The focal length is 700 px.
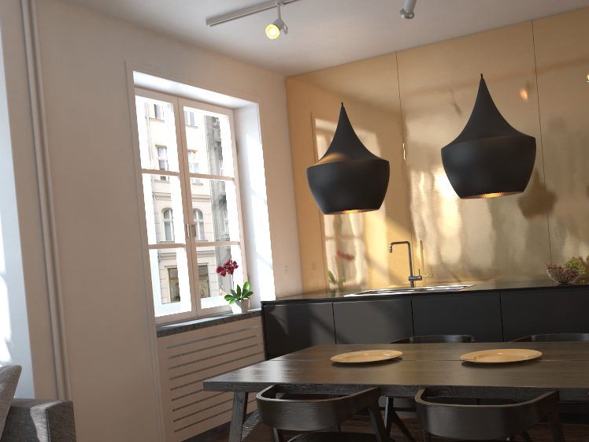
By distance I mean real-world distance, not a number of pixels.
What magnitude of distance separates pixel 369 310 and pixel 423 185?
1.18 meters

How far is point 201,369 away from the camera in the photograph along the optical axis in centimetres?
489

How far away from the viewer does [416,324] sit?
15.9 ft

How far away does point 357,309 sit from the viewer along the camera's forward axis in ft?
16.6

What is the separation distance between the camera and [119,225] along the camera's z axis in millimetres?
4333

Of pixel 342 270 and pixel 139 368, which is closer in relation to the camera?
pixel 139 368

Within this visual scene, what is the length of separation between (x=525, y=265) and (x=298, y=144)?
221cm

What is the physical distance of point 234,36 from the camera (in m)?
5.00

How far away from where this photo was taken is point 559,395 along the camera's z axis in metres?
2.38

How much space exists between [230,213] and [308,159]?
73.2 feet

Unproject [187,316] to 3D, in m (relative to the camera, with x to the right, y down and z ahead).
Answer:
(-0.79, 0.70, 5.13)

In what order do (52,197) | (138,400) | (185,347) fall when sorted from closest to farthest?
(52,197) → (138,400) → (185,347)

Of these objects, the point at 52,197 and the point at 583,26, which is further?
the point at 583,26

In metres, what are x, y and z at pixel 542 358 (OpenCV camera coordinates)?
(1.08, 0.60, 2.97)

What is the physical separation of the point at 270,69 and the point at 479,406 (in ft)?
13.8

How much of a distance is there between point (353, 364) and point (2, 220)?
2027 mm

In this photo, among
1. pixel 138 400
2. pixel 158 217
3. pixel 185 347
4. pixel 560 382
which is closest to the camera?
pixel 560 382

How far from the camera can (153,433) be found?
4378mm

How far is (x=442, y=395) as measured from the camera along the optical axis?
102 inches

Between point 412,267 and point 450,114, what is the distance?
124cm

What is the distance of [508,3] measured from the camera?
15.6 feet

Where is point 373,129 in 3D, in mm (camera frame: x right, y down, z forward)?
(653, -749, 5774)
